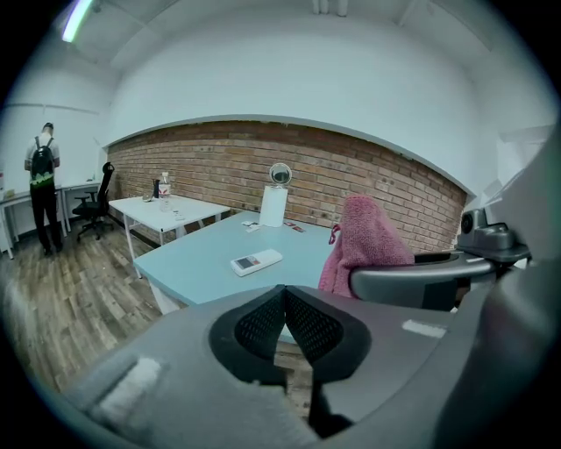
Work out how far the surface at (x=330, y=195) is from the camera's viewpoint. Use cm. Answer in JSON.
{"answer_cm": 89.3}
Work out how far the surface at (x=313, y=309) is from the camera's viewpoint. Use cm. Answer in JSON.
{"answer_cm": 6.9}
Work out how far the surface at (x=313, y=302) is from the camera's viewpoint. Use cm. Answer in JSON.
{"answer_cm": 7.4}
Work out how far the surface at (x=368, y=169) is from the camera's viewpoint. Use cm. Answer in JSON.
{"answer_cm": 81.0}
Work out how far the surface at (x=176, y=264) is from the camera's viewpoint. Use cm. Answer in JSON.
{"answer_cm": 28.7}
Work out how far the surface at (x=374, y=157) is from the camera's viewpoint. Use cm. Answer in JSON.
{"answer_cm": 78.2}
Distance from camera to the surface at (x=252, y=141): does it exceed 40 centimetres? Answer in JSON.
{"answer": true}
Estimate how far the surface at (x=374, y=157) lies from the surface at (x=368, y=169) in the physical scene. Use cm. Answer in JSON.
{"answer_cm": 10.5}
